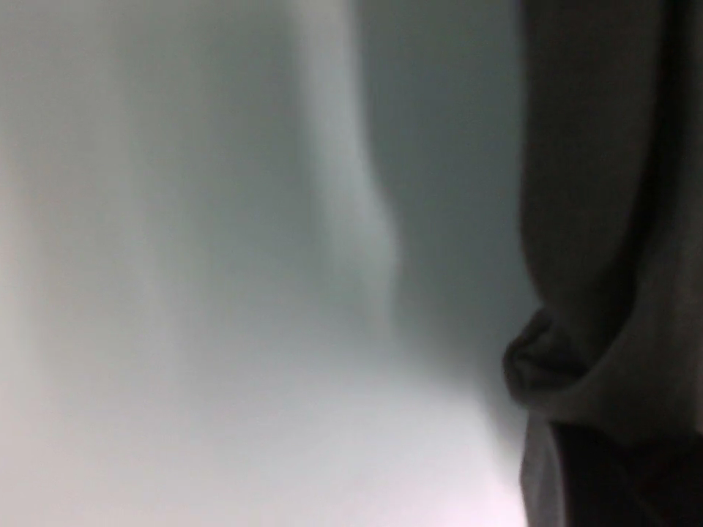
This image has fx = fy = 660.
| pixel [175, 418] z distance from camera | 14.3 centimetres |
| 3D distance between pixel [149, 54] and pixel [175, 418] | 7.5 centimetres |
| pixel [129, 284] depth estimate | 13.3 centimetres |
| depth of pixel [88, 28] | 11.6 centimetres |
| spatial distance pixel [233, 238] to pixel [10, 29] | 5.3 centimetres |
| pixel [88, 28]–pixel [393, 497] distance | 11.8 centimetres |
